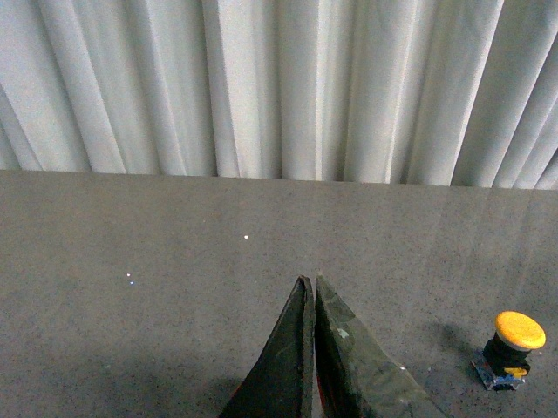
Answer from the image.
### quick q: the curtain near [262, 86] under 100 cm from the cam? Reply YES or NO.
YES

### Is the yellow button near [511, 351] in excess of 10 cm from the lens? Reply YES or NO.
YES

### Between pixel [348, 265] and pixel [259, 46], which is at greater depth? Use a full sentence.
Of the pair pixel [348, 265] and pixel [259, 46], the one farther out is pixel [259, 46].

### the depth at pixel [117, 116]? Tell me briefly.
Pixel [117, 116] is at a depth of 65 cm.

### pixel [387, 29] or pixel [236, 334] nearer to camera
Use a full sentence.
Measured from the camera, the closer of pixel [387, 29] and pixel [236, 334] is pixel [236, 334].

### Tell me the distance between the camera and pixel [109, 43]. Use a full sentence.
As far as I can tell, pixel [109, 43] is 58 cm from the camera.

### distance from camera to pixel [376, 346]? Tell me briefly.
The camera is separated from pixel [376, 346] by 7 cm.

